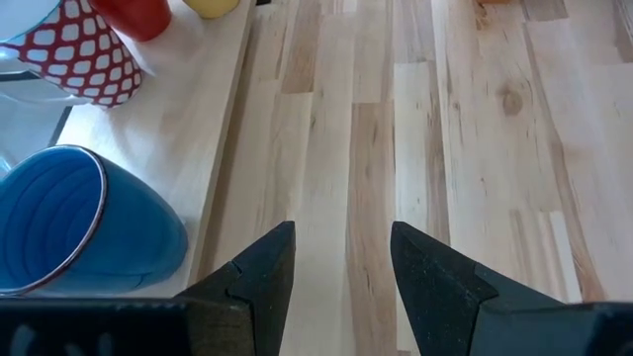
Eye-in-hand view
Q1. If two balls were rolled at equal speed straight from the camera, one to the red-patterned white mug located at (x=60, y=38) and one to the blue mug located at (x=93, y=233), which object would be hit first, the blue mug located at (x=93, y=233) or the red-patterned white mug located at (x=60, y=38)?
A1. the blue mug

Q2. Should the photographer's focus distance for the blue mug located at (x=93, y=233) be set farther or nearer compared with that for the red-patterned white mug located at (x=60, y=38)?
A2. nearer

Q3. If the red mug located at (x=139, y=18) were pushed directly toward the centre of the photo, which way would it move in the image, right or left?
A3. right

